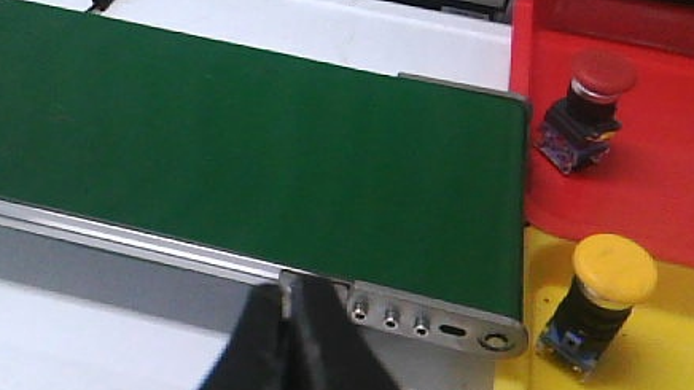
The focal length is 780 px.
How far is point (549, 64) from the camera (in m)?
0.58
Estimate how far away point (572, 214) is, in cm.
47.9
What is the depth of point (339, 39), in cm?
59.5
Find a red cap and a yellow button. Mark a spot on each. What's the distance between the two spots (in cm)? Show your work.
Red cap: at (604, 74), depth ≈ 45.9 cm
Yellow button: at (615, 266), depth ≈ 36.3 cm
Gap in the image plane ≈ 10.1 cm
Depth gap = 45.9 − 36.3 = 9.6 cm
Distance = √(gap in the image plane² + depth gap²) = √(10.1² + 9.6²) = 13.9 cm
